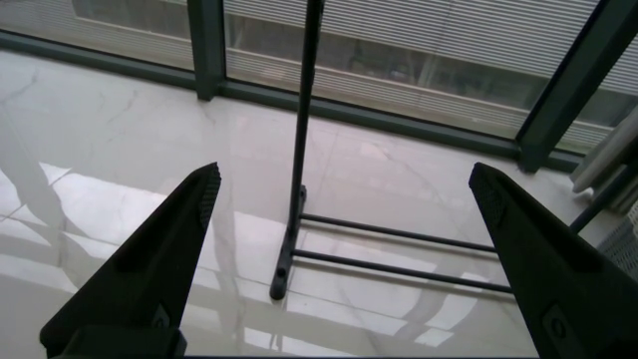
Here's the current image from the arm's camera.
Which is at a greater distance from the camera, the point at <548, 63> or the point at <95, 28>?
Answer:
point at <95, 28>
In three-dimensional space, how far apart are the point at <105, 192> and the point at <581, 175>? Answer in meters. Digits only.
Answer:
1.75
Let me know the depth of the point at <579, 55>. Answer in meters. Digits only.
Answer:
1.20
